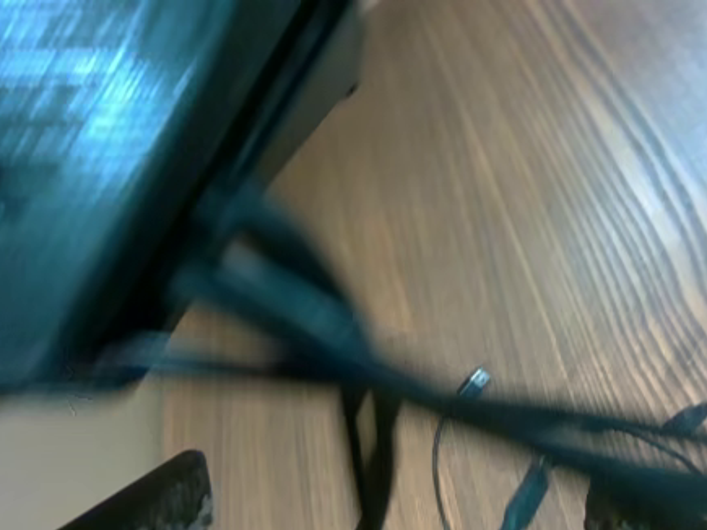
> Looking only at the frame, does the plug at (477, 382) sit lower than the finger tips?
no
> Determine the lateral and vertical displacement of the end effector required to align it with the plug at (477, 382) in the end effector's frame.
right: 2.4 in, then down: 7.7 in
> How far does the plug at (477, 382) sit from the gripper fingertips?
around 14.4 in
